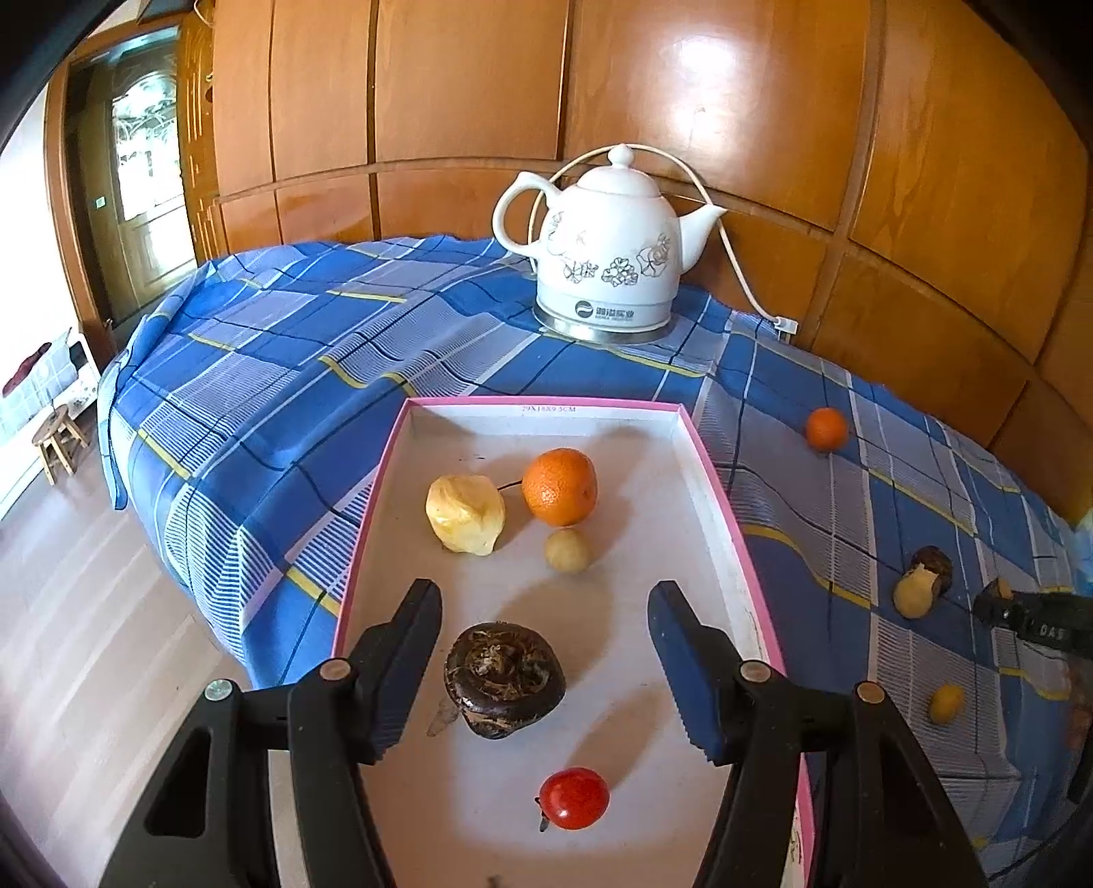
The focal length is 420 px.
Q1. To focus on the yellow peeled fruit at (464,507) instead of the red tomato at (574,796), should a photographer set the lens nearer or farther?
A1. farther

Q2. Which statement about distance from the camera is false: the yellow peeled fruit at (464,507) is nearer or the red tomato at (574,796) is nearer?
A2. the yellow peeled fruit is nearer

